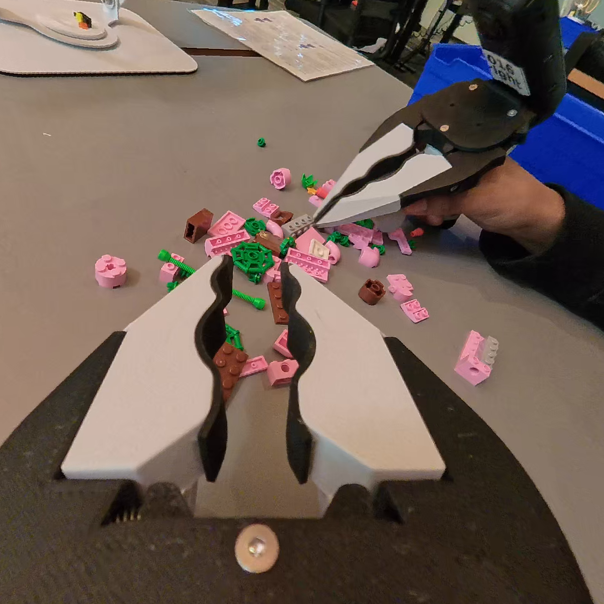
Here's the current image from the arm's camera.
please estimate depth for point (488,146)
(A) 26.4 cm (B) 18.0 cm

A

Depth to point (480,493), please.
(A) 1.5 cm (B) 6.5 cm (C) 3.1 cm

B

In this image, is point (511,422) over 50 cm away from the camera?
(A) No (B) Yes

A

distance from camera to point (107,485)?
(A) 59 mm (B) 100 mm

A

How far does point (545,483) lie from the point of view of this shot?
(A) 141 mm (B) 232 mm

B

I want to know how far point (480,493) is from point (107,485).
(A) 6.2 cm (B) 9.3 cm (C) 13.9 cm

A

